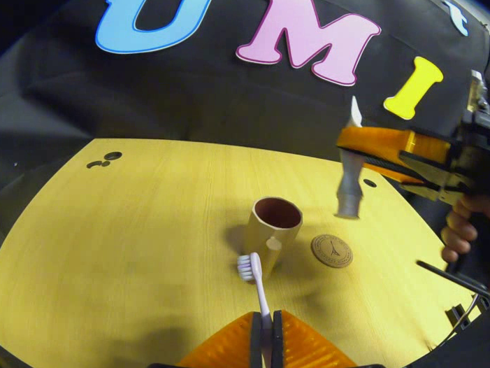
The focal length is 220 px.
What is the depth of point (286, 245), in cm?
34.0
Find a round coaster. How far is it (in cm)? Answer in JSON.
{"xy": [330, 250], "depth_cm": 43.8}
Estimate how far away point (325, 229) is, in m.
0.488
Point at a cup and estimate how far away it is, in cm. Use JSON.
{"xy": [275, 217], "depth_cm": 38.2}
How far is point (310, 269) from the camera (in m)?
0.390
